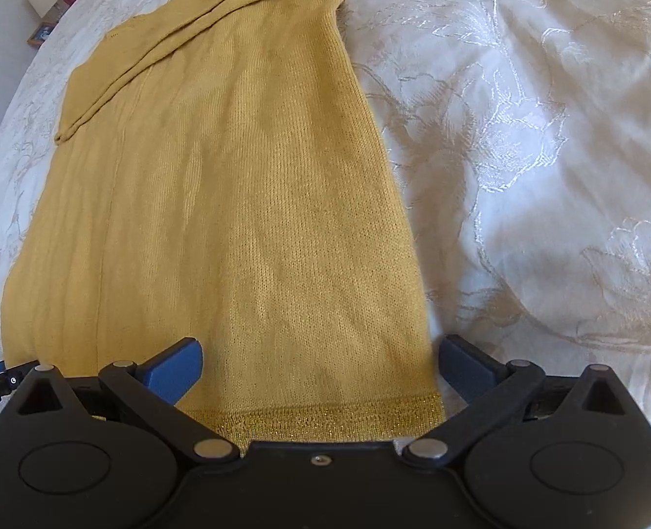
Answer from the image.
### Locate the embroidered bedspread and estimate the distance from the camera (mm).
(538, 181), 112 millimeters

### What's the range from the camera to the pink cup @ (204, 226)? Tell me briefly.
I don't see the pink cup anywhere in the frame.

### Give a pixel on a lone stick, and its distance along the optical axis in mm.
I can't answer that: there isn't a lone stick in the photo.

